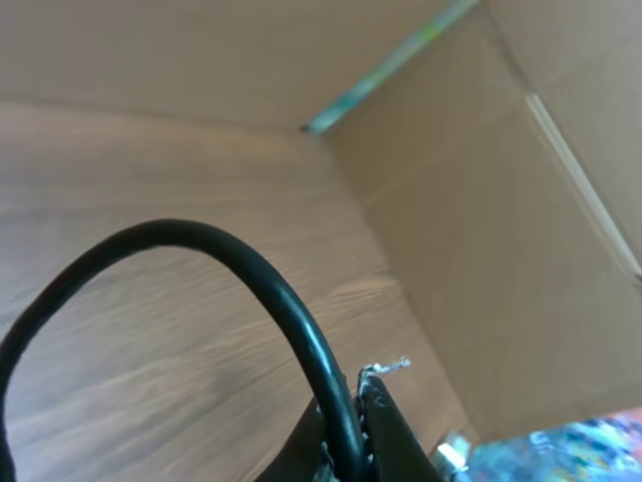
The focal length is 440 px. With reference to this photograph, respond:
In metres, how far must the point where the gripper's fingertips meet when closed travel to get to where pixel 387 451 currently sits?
0.034

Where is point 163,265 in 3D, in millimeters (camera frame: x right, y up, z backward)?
(-211, -33, -606)

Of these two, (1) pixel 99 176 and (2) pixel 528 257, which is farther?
(2) pixel 528 257

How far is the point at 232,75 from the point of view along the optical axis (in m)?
0.727

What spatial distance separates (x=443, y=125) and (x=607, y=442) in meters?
0.706

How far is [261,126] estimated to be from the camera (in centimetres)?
91.6

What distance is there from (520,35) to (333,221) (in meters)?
0.509

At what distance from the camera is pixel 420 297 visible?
967mm

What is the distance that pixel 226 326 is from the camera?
62.6 centimetres

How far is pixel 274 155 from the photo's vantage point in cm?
90.1

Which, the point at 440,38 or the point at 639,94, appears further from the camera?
the point at 440,38

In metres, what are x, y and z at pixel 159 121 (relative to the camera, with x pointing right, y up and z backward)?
(-0.260, 0.195, -0.729)

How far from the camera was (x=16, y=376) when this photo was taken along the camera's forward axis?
439 millimetres

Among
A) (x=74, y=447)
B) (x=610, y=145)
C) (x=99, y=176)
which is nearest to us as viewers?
(x=74, y=447)

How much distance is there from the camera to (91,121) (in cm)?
63.8

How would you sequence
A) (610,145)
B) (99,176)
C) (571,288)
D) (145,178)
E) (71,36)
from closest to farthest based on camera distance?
(71,36), (99,176), (145,178), (610,145), (571,288)

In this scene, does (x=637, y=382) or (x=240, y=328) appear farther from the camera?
(x=637, y=382)

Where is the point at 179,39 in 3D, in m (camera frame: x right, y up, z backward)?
(-0.191, 0.275, -0.608)

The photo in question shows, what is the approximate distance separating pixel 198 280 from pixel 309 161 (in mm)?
445

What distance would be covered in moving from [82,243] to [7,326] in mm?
125

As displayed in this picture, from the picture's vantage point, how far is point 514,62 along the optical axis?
788mm

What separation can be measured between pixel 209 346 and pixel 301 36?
0.502 m

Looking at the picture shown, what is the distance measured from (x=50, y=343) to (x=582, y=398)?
0.871 meters

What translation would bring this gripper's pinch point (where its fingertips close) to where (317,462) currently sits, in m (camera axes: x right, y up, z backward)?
(-0.008, 0.004, 0.036)

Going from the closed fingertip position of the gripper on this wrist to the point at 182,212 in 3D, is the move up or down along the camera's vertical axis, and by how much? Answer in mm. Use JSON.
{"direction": "up", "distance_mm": 77}

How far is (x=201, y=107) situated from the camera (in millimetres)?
770

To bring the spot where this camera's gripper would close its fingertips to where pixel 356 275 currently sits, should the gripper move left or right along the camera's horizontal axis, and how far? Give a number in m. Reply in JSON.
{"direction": "right", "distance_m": 0.067}
